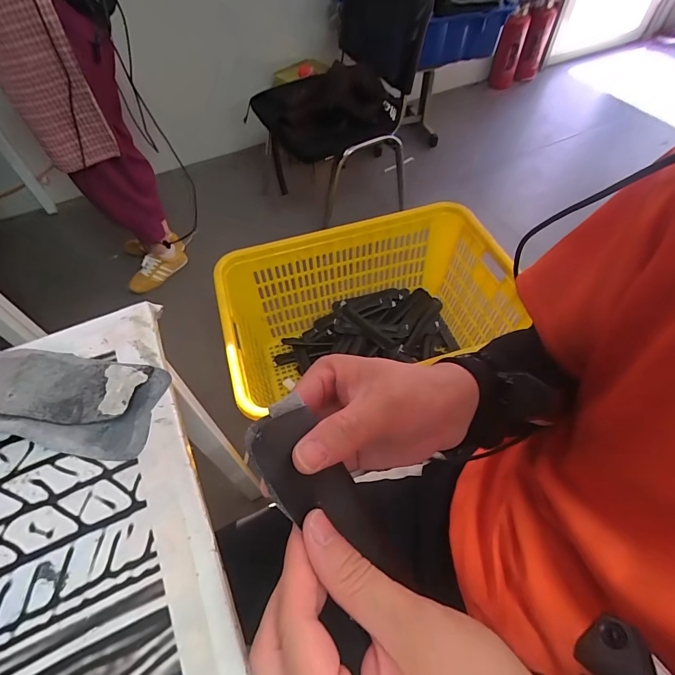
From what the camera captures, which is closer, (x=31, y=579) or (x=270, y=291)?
(x=31, y=579)

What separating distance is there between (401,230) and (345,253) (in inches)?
7.58

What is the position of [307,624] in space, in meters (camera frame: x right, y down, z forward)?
(-0.012, 0.119, 0.158)

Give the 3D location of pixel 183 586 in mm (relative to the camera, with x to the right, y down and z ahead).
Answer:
(-118, 190, 292)

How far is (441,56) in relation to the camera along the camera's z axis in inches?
76.85

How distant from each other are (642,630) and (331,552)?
245mm

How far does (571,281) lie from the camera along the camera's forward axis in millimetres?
332

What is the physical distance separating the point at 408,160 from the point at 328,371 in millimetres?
2298

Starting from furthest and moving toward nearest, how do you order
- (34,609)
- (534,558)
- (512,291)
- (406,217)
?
(406,217), (512,291), (534,558), (34,609)

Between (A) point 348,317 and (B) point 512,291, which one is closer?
(B) point 512,291

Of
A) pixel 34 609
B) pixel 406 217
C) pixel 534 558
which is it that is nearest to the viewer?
pixel 34 609

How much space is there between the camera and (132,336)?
0.429 m

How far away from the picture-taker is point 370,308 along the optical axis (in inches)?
50.67

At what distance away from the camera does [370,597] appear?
0.164 metres

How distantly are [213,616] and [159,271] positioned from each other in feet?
5.063

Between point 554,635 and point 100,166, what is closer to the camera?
point 554,635

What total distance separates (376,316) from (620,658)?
1121mm

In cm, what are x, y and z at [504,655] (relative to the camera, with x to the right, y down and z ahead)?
(6.8, 13.0, 15.7)

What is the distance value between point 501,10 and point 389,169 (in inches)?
37.85

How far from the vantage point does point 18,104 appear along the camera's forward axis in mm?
1018

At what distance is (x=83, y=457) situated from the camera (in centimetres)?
35.2

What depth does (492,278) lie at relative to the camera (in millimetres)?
1119

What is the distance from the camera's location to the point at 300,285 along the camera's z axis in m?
1.220
